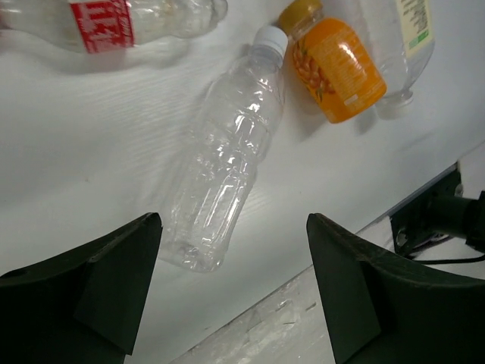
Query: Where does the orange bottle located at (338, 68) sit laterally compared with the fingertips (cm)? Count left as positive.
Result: -9.0
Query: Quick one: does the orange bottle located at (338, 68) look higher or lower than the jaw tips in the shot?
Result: higher
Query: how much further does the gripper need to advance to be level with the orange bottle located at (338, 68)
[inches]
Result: 6.5
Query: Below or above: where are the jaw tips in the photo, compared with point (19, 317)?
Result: above
